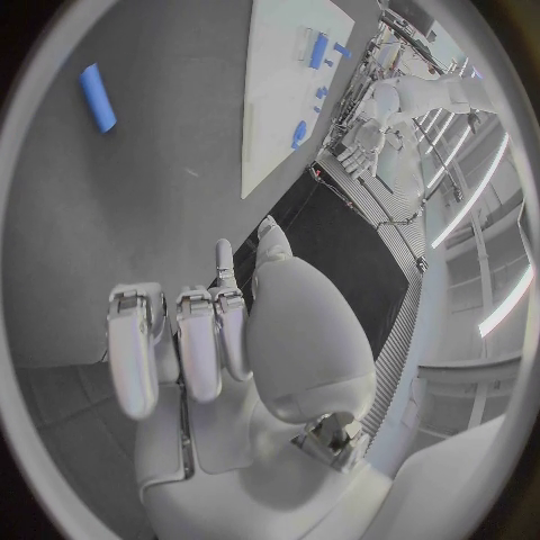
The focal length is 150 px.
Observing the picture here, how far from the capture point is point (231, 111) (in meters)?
0.186

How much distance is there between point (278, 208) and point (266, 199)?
52.7 cm

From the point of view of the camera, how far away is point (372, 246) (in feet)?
3.622

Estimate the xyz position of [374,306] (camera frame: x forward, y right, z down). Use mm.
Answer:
(1008, 874, 236)

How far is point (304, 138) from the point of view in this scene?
19.33 inches

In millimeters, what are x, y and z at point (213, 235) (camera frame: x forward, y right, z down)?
(405, -142, -76)

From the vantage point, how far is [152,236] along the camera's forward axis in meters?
0.209

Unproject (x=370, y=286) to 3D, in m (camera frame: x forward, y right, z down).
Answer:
(1.037, 0.853, 0.108)

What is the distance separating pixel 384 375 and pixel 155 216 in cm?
159.2

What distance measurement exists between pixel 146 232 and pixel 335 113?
911 mm

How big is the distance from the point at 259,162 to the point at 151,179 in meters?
0.281

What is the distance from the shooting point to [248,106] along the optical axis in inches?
7.78

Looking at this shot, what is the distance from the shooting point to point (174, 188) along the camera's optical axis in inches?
7.75

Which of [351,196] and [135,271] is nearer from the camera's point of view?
[135,271]

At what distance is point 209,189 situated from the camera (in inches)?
10.78

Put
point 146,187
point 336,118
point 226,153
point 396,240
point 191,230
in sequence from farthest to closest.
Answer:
point 396,240, point 336,118, point 191,230, point 226,153, point 146,187

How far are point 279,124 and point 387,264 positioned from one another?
4.375 feet

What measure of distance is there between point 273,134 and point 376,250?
1234 mm

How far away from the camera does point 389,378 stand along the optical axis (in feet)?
3.014

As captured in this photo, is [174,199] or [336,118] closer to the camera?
[174,199]

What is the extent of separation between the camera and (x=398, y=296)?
1.036 meters

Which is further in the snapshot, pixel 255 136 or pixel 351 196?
pixel 351 196

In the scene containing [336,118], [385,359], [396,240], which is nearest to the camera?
[336,118]
